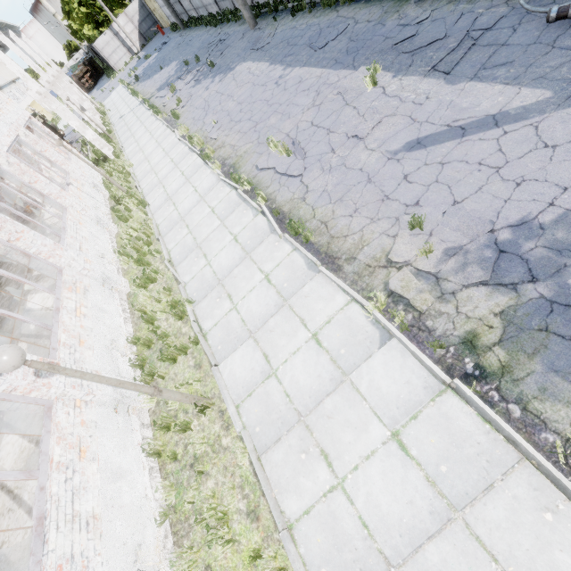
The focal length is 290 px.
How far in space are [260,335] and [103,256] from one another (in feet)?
25.1

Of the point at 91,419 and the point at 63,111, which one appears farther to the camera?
the point at 63,111

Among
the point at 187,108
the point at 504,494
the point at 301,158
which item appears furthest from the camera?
the point at 187,108

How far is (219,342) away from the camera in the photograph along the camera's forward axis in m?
6.35

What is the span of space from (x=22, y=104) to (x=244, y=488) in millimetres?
78535

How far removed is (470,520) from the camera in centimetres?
318

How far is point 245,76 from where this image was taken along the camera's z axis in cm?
1359

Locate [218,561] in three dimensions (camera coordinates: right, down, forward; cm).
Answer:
(-101, 413, 427)

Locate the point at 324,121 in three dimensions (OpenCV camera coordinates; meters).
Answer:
(1.14, -4.81, 8.39)

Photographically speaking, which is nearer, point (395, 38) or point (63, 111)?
point (395, 38)

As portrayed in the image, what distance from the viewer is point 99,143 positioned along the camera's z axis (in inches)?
716

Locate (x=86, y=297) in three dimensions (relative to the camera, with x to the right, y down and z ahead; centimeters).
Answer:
(-540, 33, 773)

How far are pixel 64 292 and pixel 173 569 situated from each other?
6367 millimetres

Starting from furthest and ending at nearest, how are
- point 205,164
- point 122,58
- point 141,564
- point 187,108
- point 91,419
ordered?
point 122,58
point 187,108
point 205,164
point 91,419
point 141,564

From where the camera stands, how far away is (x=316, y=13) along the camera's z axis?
42.0 feet

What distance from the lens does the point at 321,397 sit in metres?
4.65

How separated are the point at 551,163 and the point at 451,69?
3.81 meters

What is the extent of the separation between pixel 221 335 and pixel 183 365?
1.18 meters

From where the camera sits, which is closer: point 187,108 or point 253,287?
point 253,287

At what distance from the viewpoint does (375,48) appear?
29.2 ft

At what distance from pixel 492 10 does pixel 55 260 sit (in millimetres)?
12953

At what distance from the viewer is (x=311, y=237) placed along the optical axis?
20.7 feet

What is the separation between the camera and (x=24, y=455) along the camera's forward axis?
19.5 feet
